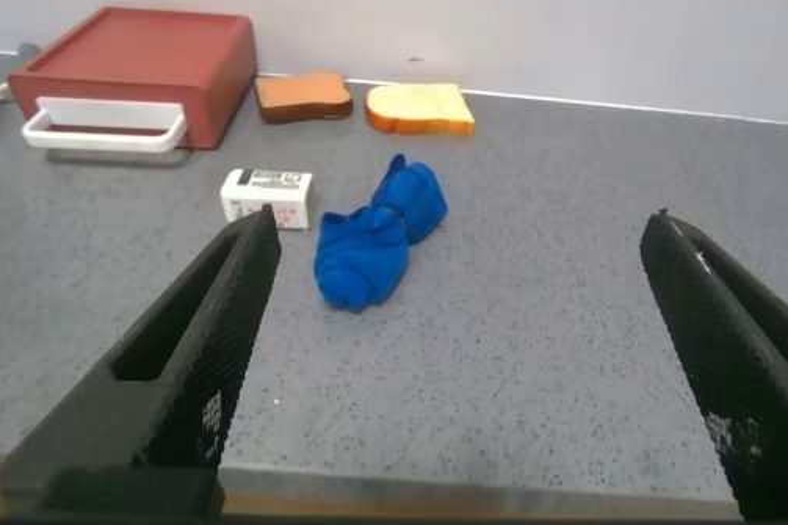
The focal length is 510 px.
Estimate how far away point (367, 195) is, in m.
0.538
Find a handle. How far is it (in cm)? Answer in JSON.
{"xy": [82, 112], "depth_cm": 53.3}
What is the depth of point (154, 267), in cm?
44.1
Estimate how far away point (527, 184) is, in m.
0.575
